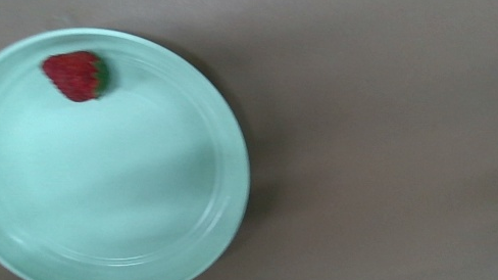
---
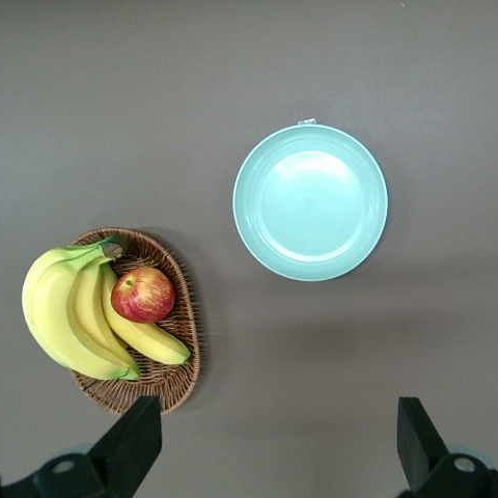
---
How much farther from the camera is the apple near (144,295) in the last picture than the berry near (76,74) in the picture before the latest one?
10.6 inches
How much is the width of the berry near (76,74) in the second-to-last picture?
~1.3 inches
